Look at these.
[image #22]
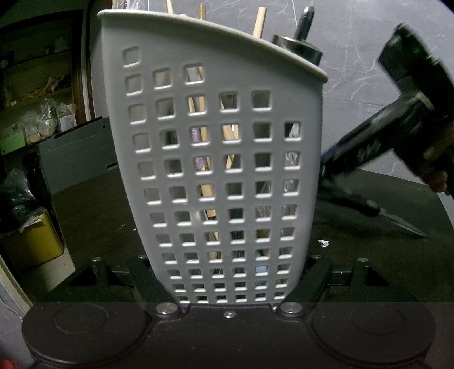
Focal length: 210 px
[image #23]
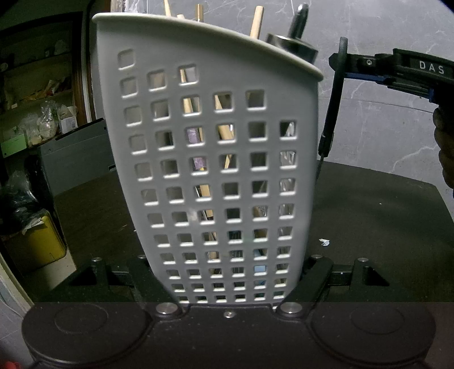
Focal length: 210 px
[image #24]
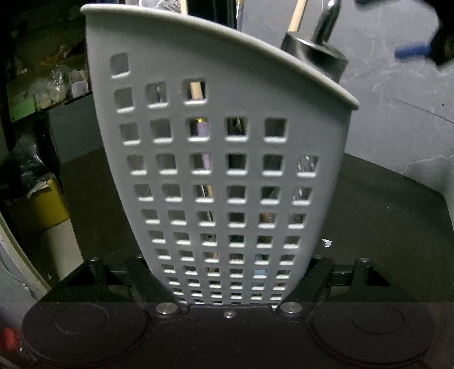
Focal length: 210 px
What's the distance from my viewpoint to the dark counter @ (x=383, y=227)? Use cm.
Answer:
25.1
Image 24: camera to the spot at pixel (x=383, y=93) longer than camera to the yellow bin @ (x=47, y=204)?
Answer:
no
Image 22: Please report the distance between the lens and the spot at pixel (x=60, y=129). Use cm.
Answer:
137.4
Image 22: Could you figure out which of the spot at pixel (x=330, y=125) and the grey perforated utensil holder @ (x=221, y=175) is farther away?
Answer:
spot at pixel (x=330, y=125)
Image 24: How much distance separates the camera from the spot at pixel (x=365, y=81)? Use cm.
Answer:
35.1
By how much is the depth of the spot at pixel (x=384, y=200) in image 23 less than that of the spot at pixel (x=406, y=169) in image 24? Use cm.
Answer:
8.3
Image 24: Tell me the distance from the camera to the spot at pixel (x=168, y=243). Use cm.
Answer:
7.8
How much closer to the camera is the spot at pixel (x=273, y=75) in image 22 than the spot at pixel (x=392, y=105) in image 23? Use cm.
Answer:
29.4
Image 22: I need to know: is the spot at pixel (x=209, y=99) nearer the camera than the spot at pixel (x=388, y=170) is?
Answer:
yes
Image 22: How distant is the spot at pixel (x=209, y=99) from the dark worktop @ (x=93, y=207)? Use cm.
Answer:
34.5
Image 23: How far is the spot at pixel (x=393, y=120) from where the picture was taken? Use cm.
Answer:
36.1
